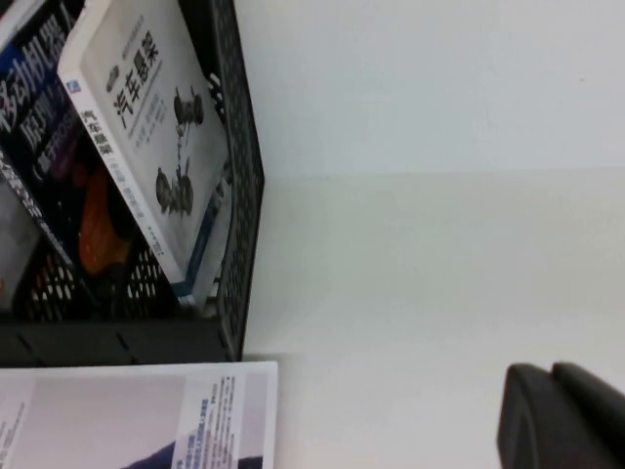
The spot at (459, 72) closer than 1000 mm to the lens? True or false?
true
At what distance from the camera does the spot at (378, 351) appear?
526 mm
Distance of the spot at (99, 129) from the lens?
393 mm
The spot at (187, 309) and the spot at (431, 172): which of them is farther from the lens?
the spot at (431, 172)
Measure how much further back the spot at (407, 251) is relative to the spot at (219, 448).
142 mm
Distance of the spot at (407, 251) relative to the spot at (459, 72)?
181 mm
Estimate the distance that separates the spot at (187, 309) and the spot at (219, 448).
142 mm
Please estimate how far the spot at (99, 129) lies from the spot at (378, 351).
294 mm
